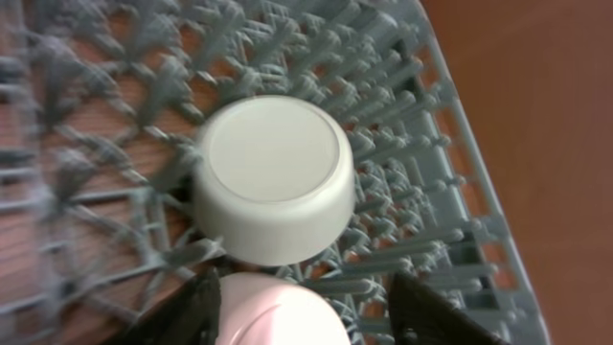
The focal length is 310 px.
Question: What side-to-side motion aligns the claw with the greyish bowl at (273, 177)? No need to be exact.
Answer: 2 centimetres left

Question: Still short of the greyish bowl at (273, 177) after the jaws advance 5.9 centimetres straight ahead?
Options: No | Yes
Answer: Yes

